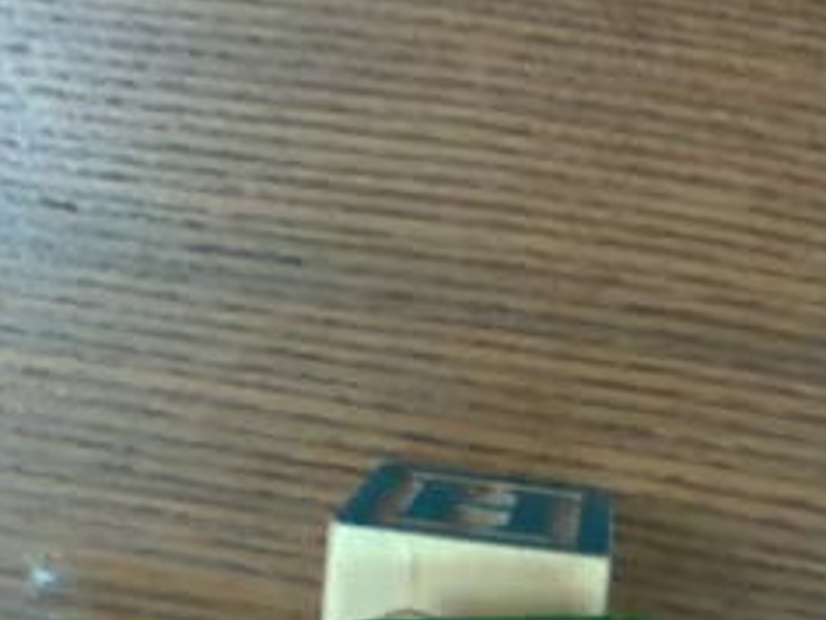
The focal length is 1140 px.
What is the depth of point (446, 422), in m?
0.15
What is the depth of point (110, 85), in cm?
13.8
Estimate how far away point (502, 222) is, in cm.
13.9
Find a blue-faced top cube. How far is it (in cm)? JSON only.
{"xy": [421, 499], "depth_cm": 12.9}
